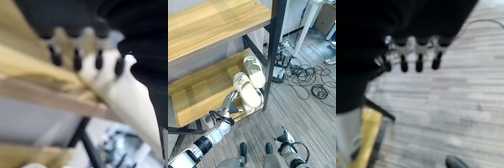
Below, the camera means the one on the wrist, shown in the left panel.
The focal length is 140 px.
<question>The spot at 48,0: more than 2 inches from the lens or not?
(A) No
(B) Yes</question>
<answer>(B)</answer>
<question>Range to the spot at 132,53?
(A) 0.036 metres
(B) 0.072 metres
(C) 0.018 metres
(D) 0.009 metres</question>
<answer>(B)</answer>
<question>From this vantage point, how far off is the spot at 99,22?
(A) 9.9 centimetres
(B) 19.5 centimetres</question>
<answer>(A)</answer>
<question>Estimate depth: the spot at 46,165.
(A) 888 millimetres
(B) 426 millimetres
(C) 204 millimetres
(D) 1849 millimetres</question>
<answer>(B)</answer>
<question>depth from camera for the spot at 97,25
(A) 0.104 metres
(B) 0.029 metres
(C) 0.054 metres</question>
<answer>(A)</answer>
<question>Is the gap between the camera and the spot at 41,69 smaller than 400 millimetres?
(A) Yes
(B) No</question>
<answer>(A)</answer>
